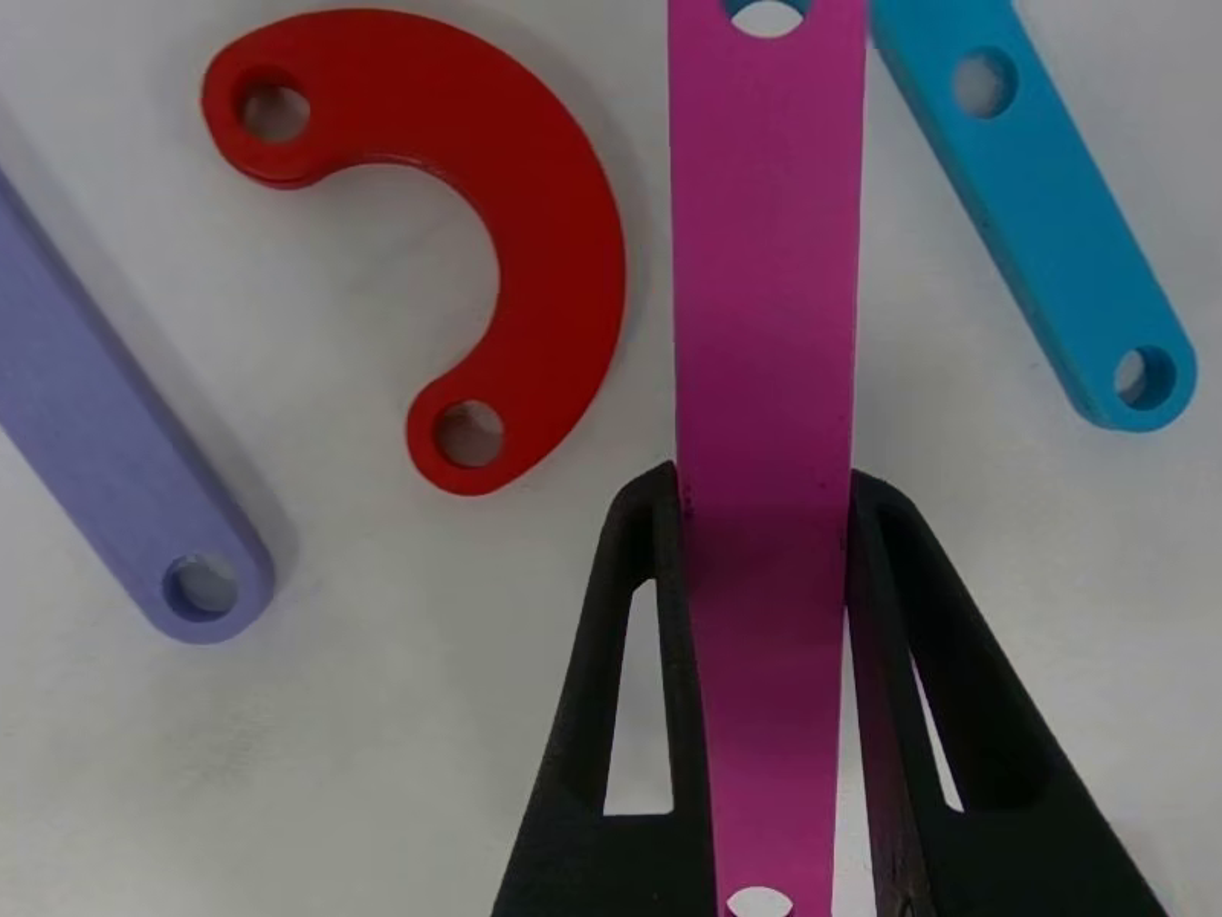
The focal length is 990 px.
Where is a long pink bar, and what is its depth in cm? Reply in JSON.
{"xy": [766, 93], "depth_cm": 10.2}
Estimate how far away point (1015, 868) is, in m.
0.074
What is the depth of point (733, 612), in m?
0.123
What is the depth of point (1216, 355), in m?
0.160
